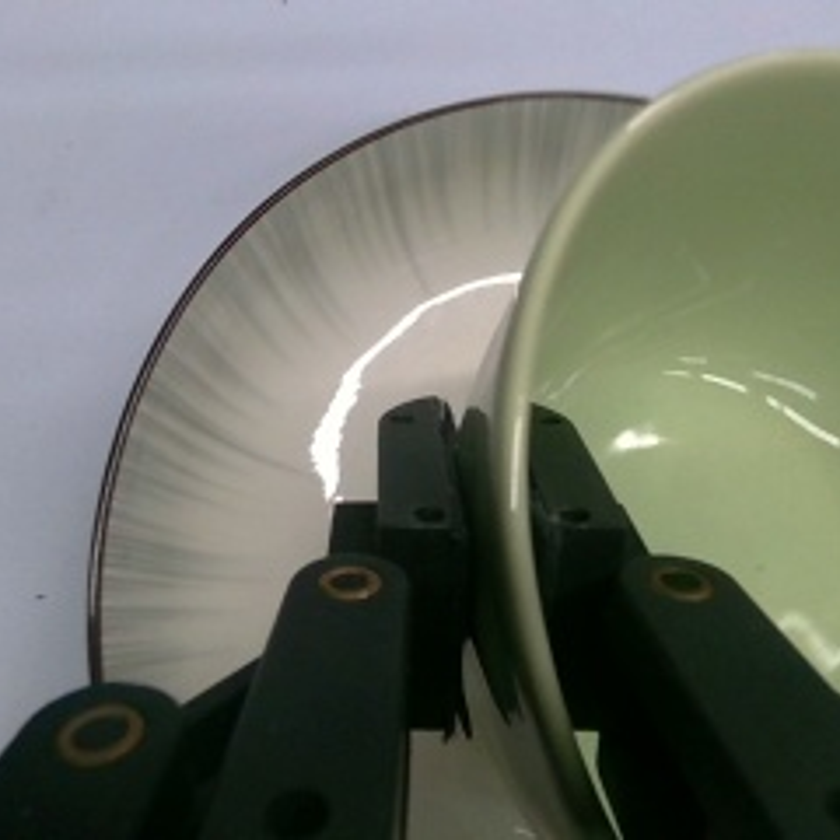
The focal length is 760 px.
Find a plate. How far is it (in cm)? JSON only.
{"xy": [344, 306], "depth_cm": 14.6}
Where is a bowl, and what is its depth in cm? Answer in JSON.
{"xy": [820, 320], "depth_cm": 12.0}
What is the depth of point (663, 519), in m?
0.138
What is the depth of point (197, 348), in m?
0.126
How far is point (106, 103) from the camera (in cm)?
16.7
